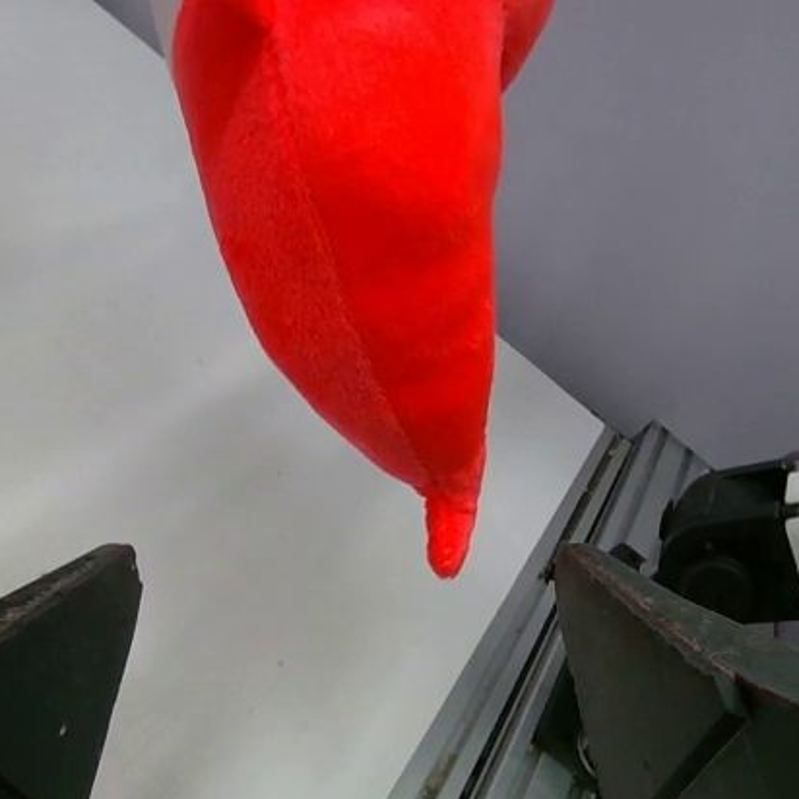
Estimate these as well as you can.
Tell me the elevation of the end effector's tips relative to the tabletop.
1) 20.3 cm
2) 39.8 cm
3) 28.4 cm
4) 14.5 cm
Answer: 1
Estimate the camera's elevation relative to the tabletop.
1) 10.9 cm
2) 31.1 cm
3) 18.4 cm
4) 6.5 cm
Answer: 2
